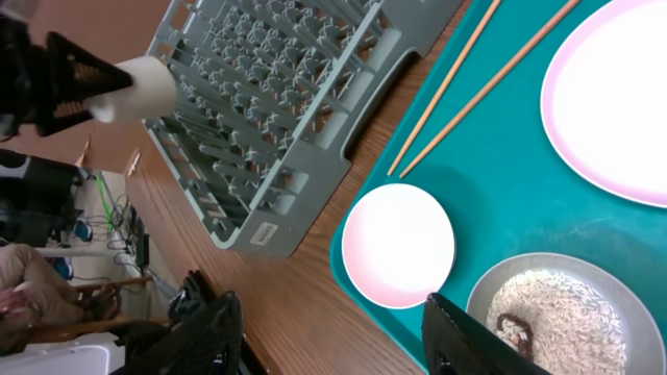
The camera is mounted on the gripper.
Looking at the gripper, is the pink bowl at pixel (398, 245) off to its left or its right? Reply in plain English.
The pink bowl at pixel (398, 245) lies to the gripper's right.

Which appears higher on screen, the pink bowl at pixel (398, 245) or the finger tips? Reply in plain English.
In the picture, the pink bowl at pixel (398, 245) appears higher than the finger tips.

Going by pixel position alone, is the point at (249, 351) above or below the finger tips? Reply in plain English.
The point at (249, 351) appears below the finger tips in the picture.

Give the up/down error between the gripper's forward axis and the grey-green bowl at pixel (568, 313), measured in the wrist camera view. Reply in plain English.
Looking through the wrist camera, the vertical separation between the gripper's forward line and the grey-green bowl at pixel (568, 313) is 5.2in down.

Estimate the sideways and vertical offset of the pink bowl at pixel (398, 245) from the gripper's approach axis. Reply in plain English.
To line the gripper up with the pink bowl at pixel (398, 245) in its own frame, it should move 2.9in right and 5.6in down.

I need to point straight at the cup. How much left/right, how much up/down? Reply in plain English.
In the wrist camera view, aligning the jaws with the cup takes a move of 9.0in left and 0.5in up.

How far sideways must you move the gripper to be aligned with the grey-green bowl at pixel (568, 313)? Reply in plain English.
Relative to the jaws, the side-to-side position of the grey-green bowl at pixel (568, 313) is 7.4in right.

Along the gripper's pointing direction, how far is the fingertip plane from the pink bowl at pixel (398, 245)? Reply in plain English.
In the gripper's forward direction, the gap from the tips to the pink bowl at pixel (398, 245) measures 9.4in.

